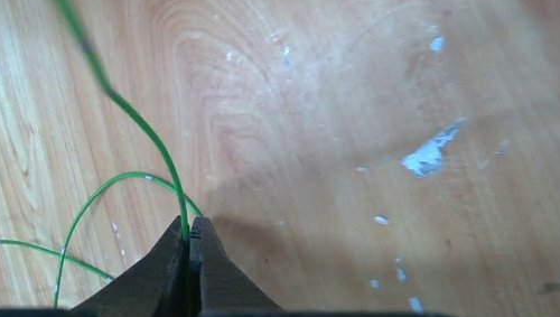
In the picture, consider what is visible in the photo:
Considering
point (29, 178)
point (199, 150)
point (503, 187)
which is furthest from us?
point (29, 178)

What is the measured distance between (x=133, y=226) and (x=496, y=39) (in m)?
0.12

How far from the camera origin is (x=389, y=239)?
13.6 centimetres

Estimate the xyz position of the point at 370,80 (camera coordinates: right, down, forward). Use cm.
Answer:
(2.4, -2.1, 13.5)

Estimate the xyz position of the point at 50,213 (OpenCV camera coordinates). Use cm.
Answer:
(-9.1, 2.2, 18.1)

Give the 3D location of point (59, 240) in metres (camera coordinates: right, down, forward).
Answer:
(-0.087, 0.032, 0.180)

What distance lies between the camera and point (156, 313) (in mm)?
76

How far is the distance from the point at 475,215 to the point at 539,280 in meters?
0.02

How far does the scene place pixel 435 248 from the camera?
0.13m

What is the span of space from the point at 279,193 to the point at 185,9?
0.218 feet

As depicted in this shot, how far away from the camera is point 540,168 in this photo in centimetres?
12.3

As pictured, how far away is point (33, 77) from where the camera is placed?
0.589ft

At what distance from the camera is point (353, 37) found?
136 millimetres

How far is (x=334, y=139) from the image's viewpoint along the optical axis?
0.458 feet

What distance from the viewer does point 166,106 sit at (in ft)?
0.52

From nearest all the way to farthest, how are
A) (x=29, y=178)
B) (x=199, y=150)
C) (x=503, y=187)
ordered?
(x=503, y=187), (x=199, y=150), (x=29, y=178)

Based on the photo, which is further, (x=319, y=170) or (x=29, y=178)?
(x=29, y=178)

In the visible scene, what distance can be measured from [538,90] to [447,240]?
4.2 cm

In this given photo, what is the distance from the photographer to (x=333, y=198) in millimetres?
141

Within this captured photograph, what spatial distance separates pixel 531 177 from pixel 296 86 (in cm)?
6.4

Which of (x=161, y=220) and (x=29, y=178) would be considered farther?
(x=29, y=178)

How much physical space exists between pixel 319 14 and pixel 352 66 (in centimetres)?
1.8

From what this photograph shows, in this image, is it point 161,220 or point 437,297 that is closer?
point 437,297
